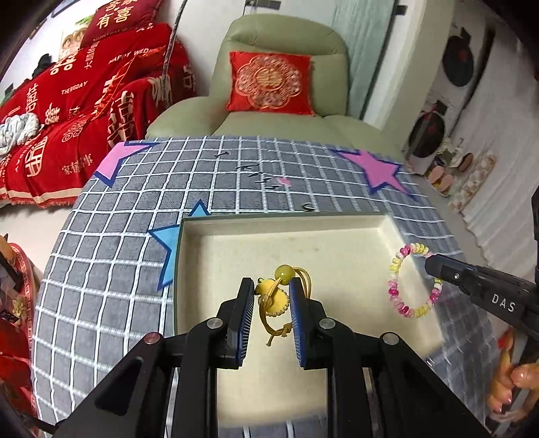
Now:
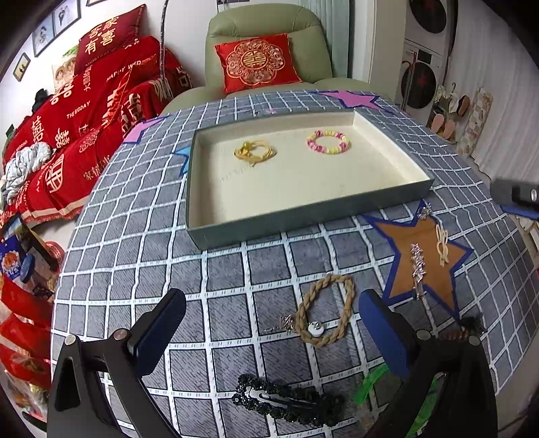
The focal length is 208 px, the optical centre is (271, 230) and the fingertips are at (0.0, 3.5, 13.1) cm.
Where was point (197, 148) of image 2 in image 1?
[184, 249]
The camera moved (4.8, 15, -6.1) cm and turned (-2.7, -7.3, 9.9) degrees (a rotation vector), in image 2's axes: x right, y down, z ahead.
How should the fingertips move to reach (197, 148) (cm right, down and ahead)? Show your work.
In image 1: (184, 249)
Lens distortion: too large to triangulate
Depth by eye: about 28.4 cm
Right of the camera: about -11.2 cm
Down from the camera: about -12.4 cm
Offset = (right, down, depth) - fingertips = (-11.2, -12.4, 28.4) - (0.0, 3.5, 13.1) = (-11.2, -15.9, 15.3) cm
If I closed now, would that point be between the fingertips? no
